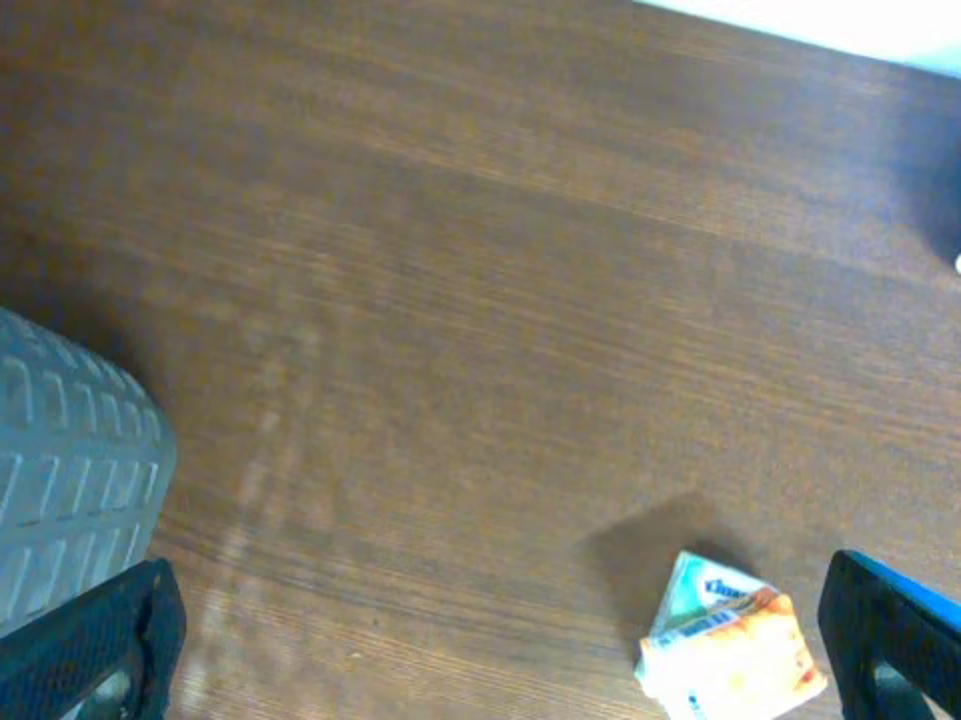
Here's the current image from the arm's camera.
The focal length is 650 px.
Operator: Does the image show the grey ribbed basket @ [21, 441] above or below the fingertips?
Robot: The grey ribbed basket @ [21, 441] appears above the fingertips in the image.
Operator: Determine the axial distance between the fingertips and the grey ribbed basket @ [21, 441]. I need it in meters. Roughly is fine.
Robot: 0.12 m or so.
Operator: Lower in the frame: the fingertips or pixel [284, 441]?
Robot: In the frame, the fingertips appear lower than pixel [284, 441].
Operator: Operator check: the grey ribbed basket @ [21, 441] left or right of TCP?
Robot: That's left.
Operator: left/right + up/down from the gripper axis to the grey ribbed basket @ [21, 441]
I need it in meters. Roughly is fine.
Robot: Move 0.17 m to the left and 0.05 m down.
